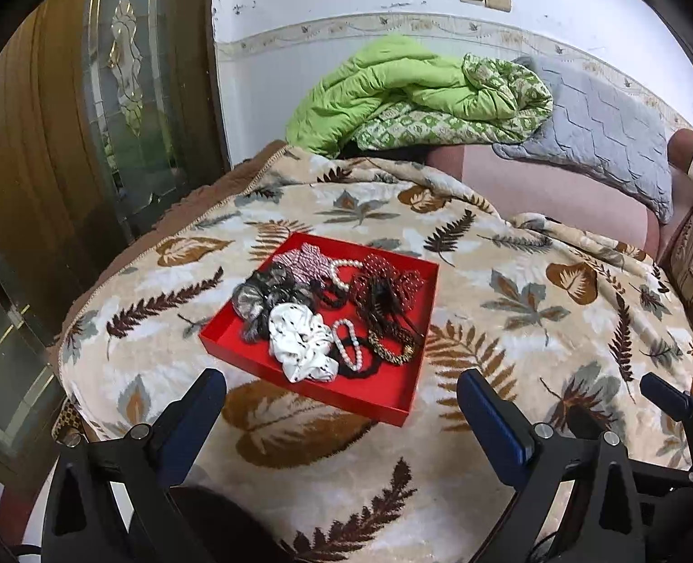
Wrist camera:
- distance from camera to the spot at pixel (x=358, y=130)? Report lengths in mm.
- Around 693 mm.
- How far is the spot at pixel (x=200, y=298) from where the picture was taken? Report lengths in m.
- 0.372 m from the camera.
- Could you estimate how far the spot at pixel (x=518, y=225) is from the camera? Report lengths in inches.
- 23.6 in or so.
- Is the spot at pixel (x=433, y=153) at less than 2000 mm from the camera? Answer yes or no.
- yes
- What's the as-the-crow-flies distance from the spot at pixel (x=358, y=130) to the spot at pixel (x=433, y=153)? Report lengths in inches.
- Roughly 8.4 in in a straight line.
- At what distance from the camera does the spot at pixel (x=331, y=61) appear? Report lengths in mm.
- Its depth is about 775 mm.
